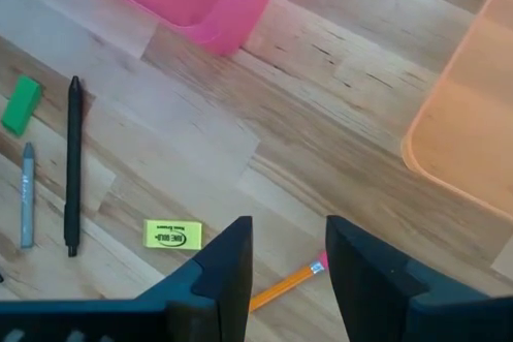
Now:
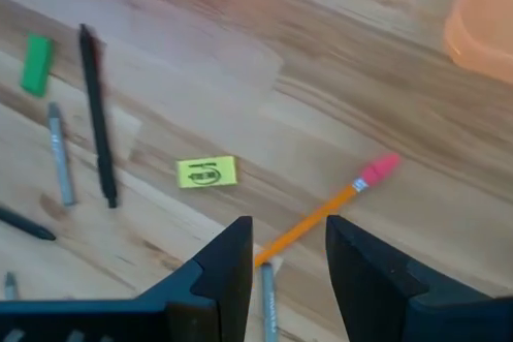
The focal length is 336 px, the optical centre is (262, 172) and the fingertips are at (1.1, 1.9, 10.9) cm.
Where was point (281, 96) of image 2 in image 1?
[253, 173]
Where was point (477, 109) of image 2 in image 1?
[426, 212]
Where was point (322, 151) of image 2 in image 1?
[285, 230]
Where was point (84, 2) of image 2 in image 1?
[80, 55]
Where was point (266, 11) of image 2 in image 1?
[249, 95]
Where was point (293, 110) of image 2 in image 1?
[263, 187]
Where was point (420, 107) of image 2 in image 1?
[376, 202]
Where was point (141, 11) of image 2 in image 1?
[134, 74]
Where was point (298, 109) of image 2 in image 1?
[268, 187]
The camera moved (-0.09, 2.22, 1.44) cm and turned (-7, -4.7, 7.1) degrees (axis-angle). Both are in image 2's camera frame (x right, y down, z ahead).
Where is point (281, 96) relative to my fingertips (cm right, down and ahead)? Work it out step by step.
Match in image 1: (253, 173)
Lens distortion: small
Corrected for the turn = (253, 173) rotated by (7, 4.7, -7.1) degrees = (278, 131)
Disparity in y = 131 − 96 = 35 px
Pixels from centre = 131 − 172 = -41 px
Depth = (focal length × move down − pixels from centre × move ahead) ÷ disparity = (336 × 2.22 − (-41) × 1.44) ÷ 35 = (745.92 − (-59.04)) ÷ 35 = 804.96 ÷ 35 = 23.0 cm
Right of the camera = (x − centre x) × depth ÷ focal length = (281 − 262) × 23.0 ÷ 336 = 1.3 cm
Down from the camera = (y − centre y) × depth ÷ focal length = (96 − 172) × 23.0 ÷ 336 = -5.2 cm
Offset = (right, down, depth) − fingertips = (1.3, -5.2, 23.0) − (1.1, 1.9, 10.9) = (0.2, -7.1, 12.1) cm
If I closed now, would that point be between the fingertips? no
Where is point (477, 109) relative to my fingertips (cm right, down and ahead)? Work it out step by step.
Match in image 1: (426, 212)
Lens distortion: small
Corrected for the turn = (426, 212) rotated by (7, 4.7, -7.1) degrees = (462, 149)
Disparity in y = 149 − 109 = 40 px
Pixels from centre = 149 − 172 = -23 px
Depth = (focal length × move down − pixels from centre × move ahead) ÷ disparity = (336 × 2.22 − (-23) × 1.44) ÷ 40 = (745.92 − (-33.12)) ÷ 40 = 779.04 ÷ 40 = 19.5 cm
Right of the camera = (x − centre x) × depth ÷ focal length = (477 − 262) × 19.5 ÷ 336 = 12.5 cm
Down from the camera = (y − centre y) × depth ÷ focal length = (109 − 172) × 19.5 ÷ 336 = -3.7 cm
Offset = (right, down, depth) − fingertips = (12.5, -3.7, 19.5) − (1.1, 1.9, 10.9) = (11.4, -5.6, 8.6) cm
If I closed now, would that point be between the fingertips? no
